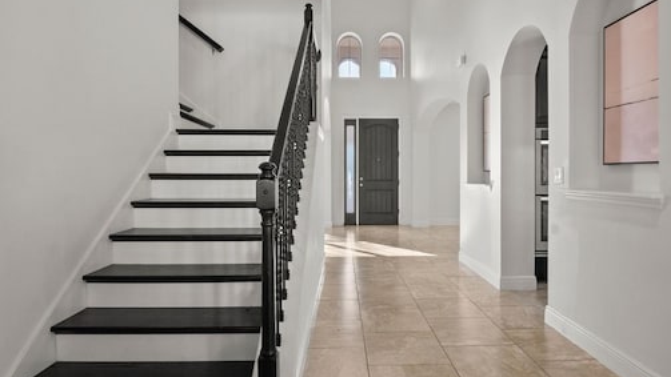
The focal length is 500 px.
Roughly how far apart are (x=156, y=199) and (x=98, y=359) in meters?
1.49

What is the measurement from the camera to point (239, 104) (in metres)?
5.97

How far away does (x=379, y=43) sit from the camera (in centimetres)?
1156

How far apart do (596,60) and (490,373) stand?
223 cm

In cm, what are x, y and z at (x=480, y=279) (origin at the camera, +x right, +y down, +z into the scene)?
(166, 103, 560)

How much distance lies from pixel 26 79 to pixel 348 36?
9.95 metres

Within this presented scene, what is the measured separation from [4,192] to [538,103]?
461cm

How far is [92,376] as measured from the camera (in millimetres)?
2334

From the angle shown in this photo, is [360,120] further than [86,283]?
Yes

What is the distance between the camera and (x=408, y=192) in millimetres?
11388

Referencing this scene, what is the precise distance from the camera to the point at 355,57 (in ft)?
38.3

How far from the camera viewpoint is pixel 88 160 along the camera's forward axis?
2.96 meters

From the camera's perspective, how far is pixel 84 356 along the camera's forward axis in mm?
2503

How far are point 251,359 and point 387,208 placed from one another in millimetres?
9306

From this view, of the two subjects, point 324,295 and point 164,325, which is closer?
point 164,325

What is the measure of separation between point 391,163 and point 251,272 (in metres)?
8.91

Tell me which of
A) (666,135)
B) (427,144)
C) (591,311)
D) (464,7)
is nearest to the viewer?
(666,135)

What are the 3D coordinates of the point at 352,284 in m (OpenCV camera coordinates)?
(0.19, 1.05, 5.44)

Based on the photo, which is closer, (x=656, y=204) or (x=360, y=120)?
(x=656, y=204)

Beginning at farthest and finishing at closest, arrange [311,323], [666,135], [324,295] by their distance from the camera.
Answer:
[324,295] > [311,323] > [666,135]

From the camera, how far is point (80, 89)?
9.39 ft

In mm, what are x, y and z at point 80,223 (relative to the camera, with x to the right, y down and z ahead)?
(-1438, 195, 2860)

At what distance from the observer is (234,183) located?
3.70 metres
